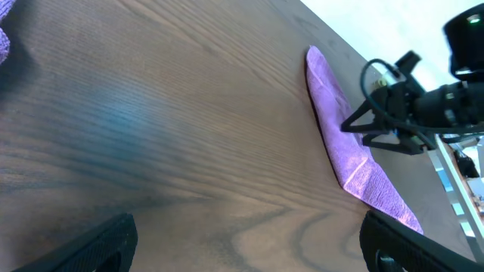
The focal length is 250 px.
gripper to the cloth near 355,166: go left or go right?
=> right
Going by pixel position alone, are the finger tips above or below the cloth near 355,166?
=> below
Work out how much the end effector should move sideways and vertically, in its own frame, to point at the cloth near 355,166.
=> 17.8 centimeters to the right, 14.2 centimeters down
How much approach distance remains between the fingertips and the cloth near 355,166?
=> around 25.8 centimeters
